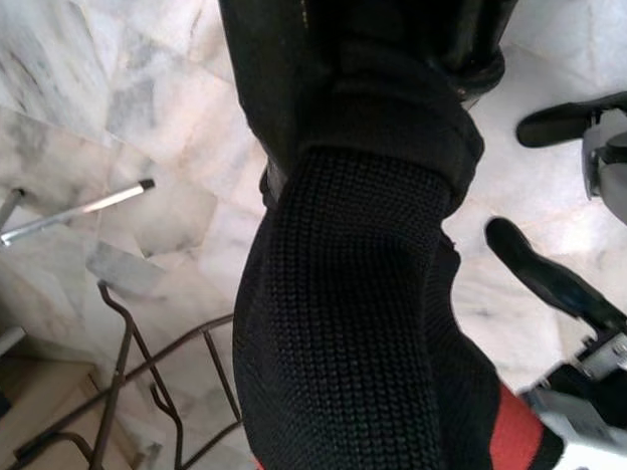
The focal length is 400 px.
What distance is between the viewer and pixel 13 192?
1.063m

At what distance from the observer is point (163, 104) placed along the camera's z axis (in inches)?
34.99

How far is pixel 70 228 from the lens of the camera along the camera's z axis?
1112 mm

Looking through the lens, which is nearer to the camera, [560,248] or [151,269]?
[560,248]

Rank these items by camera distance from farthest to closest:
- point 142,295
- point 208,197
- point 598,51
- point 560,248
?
point 142,295 > point 208,197 > point 560,248 > point 598,51

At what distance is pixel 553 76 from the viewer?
2.264ft

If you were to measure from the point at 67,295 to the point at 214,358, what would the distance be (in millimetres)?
593

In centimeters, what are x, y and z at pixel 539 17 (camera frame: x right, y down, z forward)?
(36.8, -35.5, 66.1)

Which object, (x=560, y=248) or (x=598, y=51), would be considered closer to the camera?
(x=598, y=51)

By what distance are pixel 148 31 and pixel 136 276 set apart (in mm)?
644

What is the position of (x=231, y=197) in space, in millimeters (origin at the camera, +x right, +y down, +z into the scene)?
(-195, -89, 954)

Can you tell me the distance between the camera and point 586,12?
25.27 inches

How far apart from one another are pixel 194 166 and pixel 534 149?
0.712m

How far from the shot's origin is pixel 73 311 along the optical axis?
4.208ft

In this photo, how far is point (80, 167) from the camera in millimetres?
1015

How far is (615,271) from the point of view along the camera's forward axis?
0.804 metres

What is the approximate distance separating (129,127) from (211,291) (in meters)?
0.465

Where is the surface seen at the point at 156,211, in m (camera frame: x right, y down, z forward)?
(-0.400, -0.060, 1.018)

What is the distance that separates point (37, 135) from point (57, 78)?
171 mm

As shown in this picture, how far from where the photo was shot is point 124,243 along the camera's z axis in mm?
1091

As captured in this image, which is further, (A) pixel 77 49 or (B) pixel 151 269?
(B) pixel 151 269

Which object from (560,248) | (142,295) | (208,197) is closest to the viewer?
(560,248)

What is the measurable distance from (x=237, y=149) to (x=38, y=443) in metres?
0.695
